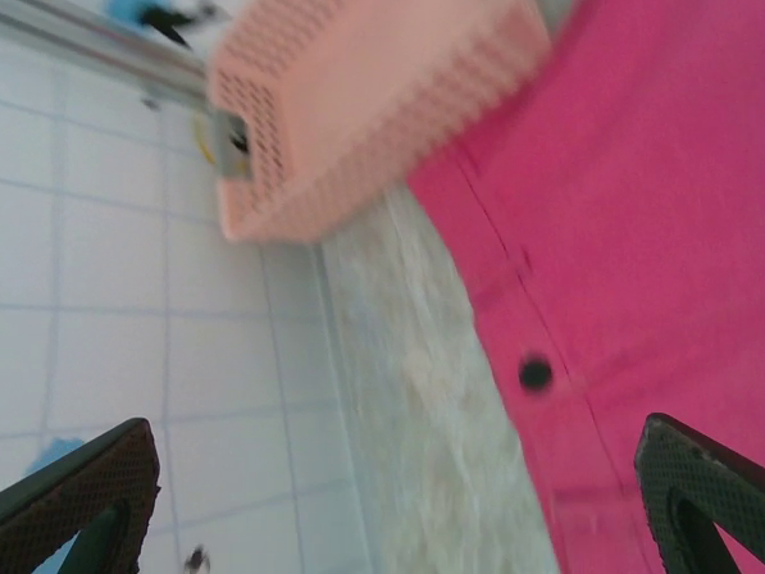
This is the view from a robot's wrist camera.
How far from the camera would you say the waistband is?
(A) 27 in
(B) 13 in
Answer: (B)
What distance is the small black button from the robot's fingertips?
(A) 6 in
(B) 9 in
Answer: (B)
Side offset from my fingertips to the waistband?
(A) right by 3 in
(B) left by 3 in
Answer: (A)
